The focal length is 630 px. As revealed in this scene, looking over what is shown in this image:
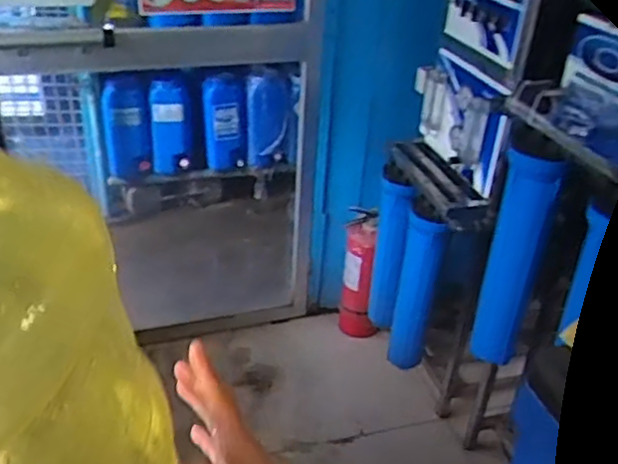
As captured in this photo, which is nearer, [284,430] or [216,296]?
[284,430]

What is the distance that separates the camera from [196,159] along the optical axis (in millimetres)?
2654

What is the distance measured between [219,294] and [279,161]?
0.831m

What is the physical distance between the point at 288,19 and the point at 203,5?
8.41 inches

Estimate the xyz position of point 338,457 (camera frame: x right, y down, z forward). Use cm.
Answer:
(8.1, 60.9, 171.6)

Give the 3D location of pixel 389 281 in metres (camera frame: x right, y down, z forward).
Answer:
(0.230, 0.141, 1.812)

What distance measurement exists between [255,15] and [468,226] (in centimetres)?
74.3

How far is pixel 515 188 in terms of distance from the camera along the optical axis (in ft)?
3.827

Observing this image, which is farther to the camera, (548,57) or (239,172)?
(239,172)

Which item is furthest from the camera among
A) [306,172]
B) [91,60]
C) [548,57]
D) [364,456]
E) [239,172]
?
[239,172]

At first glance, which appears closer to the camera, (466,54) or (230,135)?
(466,54)

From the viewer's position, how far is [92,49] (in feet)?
4.887

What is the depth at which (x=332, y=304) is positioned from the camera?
2098 mm

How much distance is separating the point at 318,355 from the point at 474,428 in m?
0.525

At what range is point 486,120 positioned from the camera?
1.388m

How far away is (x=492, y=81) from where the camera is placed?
1.388 meters

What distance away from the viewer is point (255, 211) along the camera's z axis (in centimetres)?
277.4

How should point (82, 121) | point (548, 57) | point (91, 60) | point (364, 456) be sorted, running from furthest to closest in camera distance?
point (82, 121), point (364, 456), point (91, 60), point (548, 57)

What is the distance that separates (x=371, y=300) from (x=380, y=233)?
0.203 meters

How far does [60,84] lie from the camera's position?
225.7 centimetres

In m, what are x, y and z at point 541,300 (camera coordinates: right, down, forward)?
(0.642, 0.188, 1.751)

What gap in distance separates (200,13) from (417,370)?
114.1 centimetres

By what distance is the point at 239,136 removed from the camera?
2.618m
